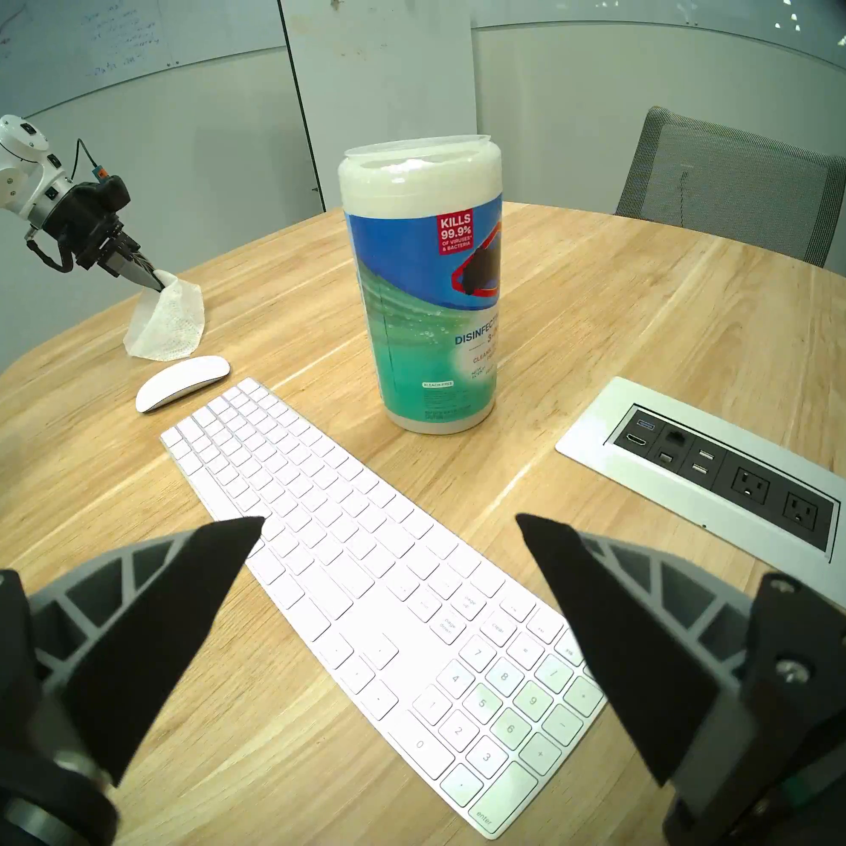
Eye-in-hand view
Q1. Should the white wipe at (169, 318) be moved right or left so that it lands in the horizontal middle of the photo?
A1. right

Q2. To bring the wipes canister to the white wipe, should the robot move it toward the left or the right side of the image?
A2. left

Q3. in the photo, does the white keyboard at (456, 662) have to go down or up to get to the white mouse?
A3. up

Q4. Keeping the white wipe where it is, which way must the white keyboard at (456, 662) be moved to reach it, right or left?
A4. left

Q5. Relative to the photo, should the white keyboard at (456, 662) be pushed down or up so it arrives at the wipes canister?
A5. up

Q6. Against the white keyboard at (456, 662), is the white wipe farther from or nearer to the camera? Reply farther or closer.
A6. farther

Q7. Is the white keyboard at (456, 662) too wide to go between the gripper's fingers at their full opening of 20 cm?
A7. no

